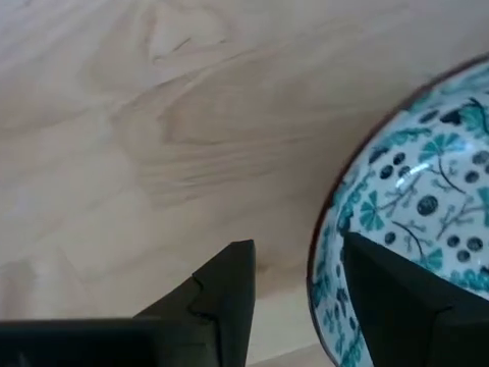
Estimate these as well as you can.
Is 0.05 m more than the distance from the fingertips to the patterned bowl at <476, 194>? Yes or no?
no
